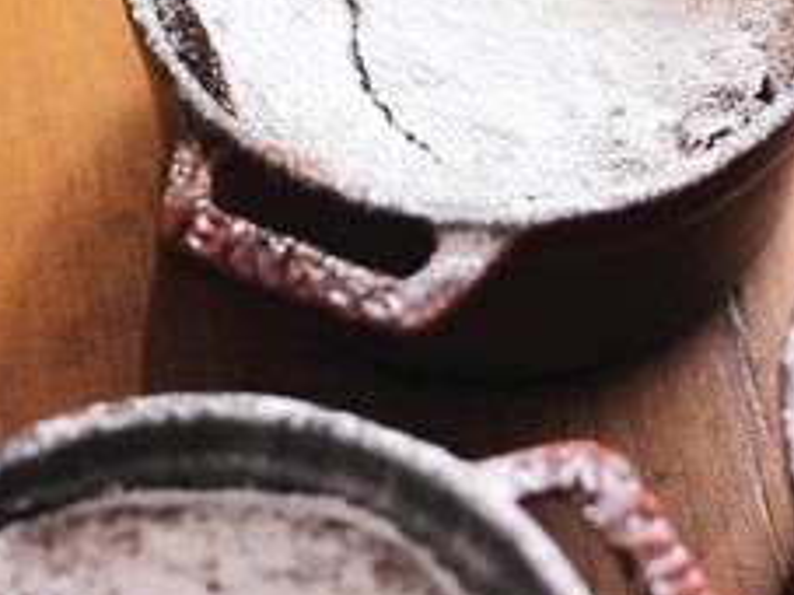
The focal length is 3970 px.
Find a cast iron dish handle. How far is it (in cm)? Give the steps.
Position in the image: (313, 260)
Edge pixels: (162, 211), (463, 295)
Span in the image = √((463 - 162)² + (295 - 211)²) = 313 px
Physical span ≈ 4.1 cm
Distance = focal length × physical span / span in the image = 3970 × 4.1 / 313 = 52.0 cm
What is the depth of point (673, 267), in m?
0.543
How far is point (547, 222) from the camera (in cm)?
52.2
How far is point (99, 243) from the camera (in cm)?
58.2
